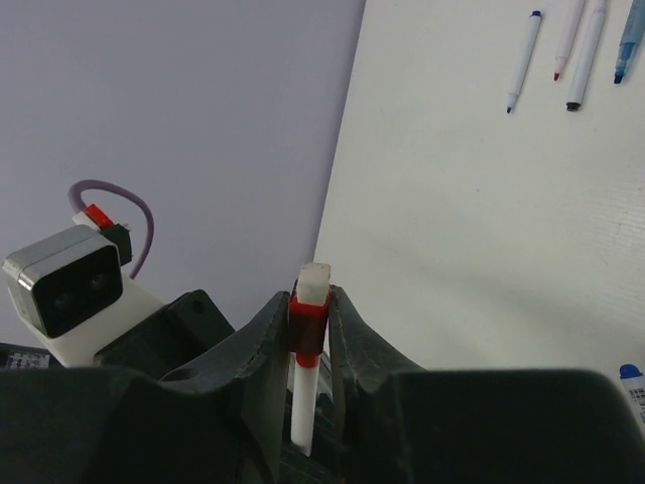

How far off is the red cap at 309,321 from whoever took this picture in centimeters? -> 12.9 cm
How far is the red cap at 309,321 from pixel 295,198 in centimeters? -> 65.6 cm
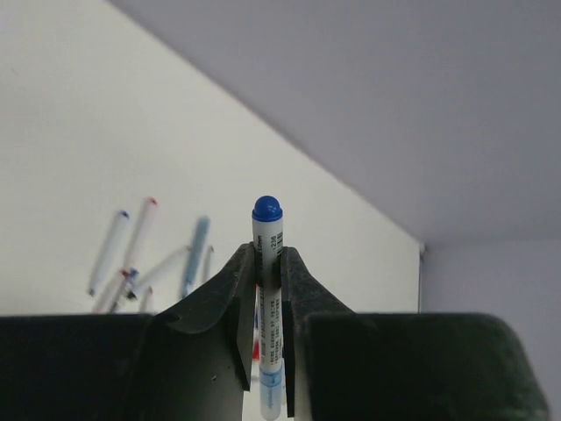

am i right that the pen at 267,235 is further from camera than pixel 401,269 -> no
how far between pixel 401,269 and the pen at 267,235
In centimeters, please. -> 70.6 cm
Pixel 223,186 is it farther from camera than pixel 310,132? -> no
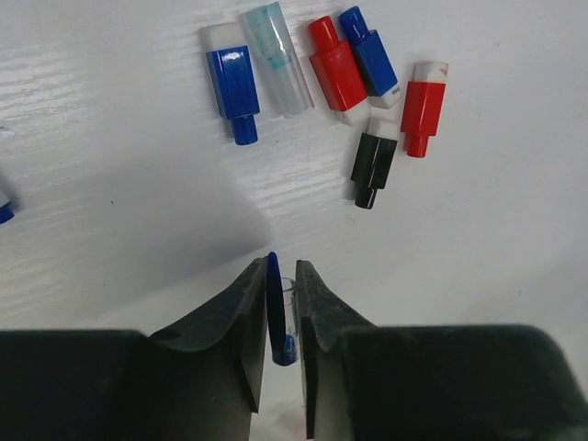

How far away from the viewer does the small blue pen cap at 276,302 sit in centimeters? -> 13.2 cm
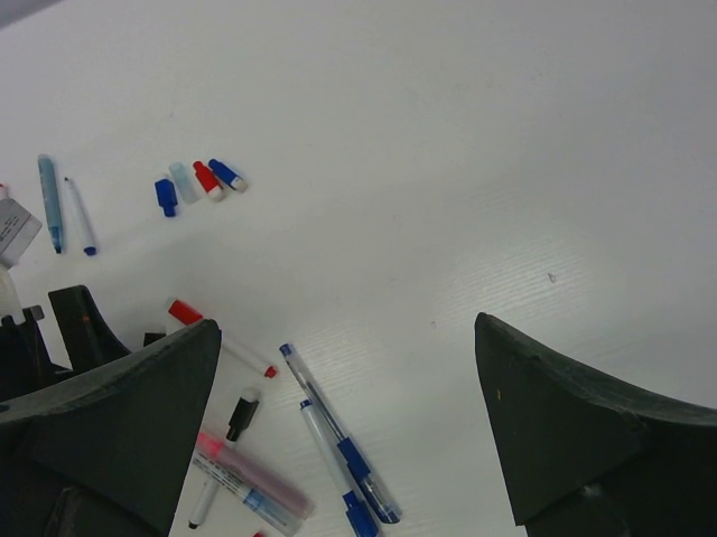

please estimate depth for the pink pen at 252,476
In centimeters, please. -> 31.5 cm
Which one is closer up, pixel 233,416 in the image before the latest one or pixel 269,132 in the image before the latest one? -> pixel 233,416 in the image before the latest one
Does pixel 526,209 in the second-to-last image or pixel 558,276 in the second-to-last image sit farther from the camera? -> pixel 558,276 in the second-to-last image
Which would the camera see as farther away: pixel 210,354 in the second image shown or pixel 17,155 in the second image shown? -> pixel 17,155 in the second image shown
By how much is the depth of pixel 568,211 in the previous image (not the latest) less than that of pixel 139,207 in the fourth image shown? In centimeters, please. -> 14.6 cm
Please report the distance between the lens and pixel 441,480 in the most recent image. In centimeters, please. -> 30.4 cm
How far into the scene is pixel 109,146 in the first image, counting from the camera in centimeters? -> 64.2 cm
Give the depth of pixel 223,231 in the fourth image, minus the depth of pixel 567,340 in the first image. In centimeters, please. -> 9.2 cm
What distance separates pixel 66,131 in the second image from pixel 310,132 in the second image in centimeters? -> 33.4 cm
